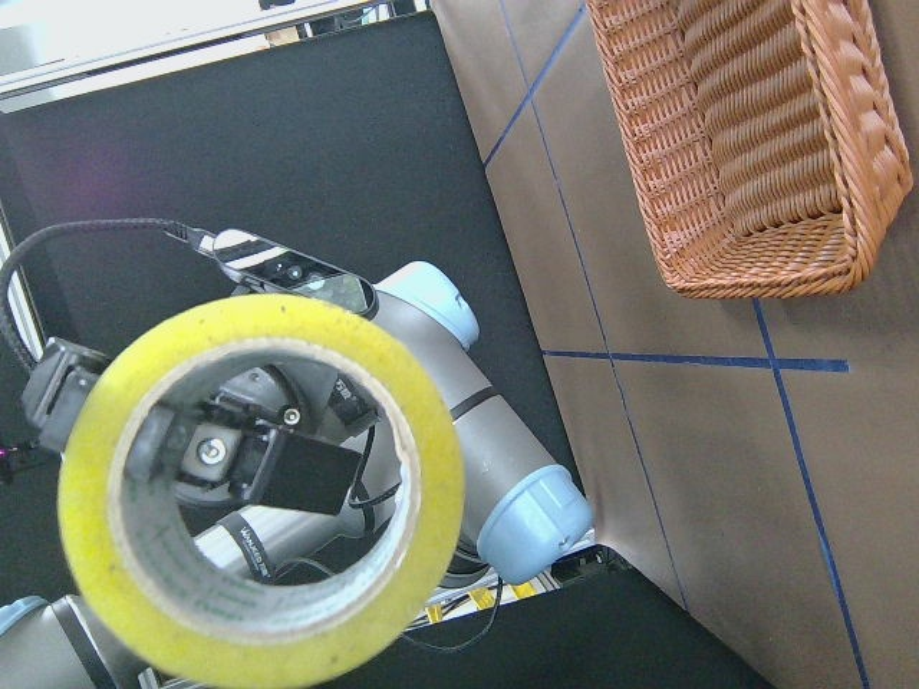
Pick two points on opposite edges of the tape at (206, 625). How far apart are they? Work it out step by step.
Physical size ≈ 9.2 cm
Edges: (59, 491), (461, 491)
Apparent size = 461 - 59 = 402 px
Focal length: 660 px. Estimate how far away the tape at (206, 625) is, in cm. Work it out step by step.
Distance from the camera = focal length · physical size / apparent size = 660 · 9.2 / 402 = 15.1 cm
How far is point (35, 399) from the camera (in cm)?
16.7
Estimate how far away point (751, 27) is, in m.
0.464
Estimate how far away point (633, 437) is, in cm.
99.3
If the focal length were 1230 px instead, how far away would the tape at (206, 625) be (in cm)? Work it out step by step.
Distance from the camera = focal length · physical size / apparent size = 1230 · 9.2 / 402 = 28.1 cm
